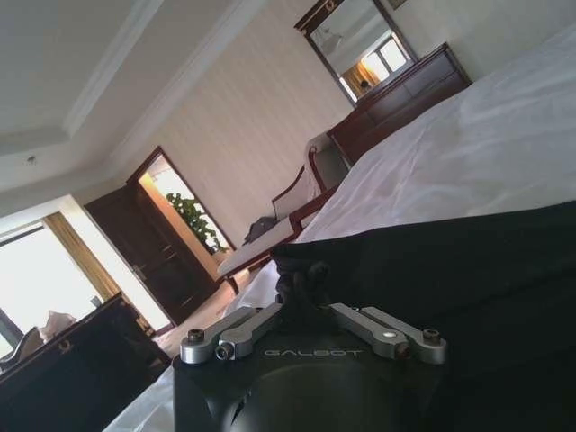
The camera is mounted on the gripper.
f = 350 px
### the depth at the surface at [45, 162], in m? Tell me briefly.
Roughly 3.92 m.

### How far apart, point to point, are the surface at [45, 162] and the surface at [98, 81], in m? Tell me briefly.
That's roughly 1.29 m.

### Which of the surface at [382, 179] and the surface at [506, 148] is at the greater distance from the camera? Tell me briefly.
That would be the surface at [382, 179].

